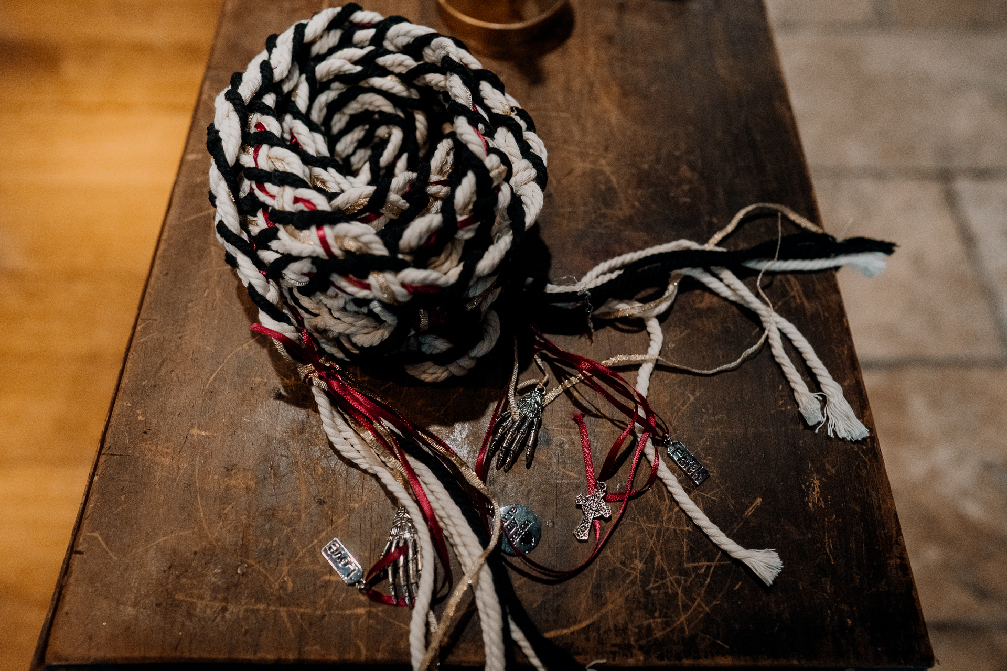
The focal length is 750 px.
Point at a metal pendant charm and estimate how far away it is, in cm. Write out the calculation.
Pixel: (406, 561)
Edges: (403, 508), (406, 605)
Size in the image = √((406 - 403)² + (605 - 508)²) = 97 px
Actual size ≈ 3.5 cm
Depth = focal length · actual size / size in the image = 750 · 3.5 / 97 = 27.1 cm
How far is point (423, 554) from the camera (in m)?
0.267
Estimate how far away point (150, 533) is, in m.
0.275
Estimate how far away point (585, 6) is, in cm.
40.1
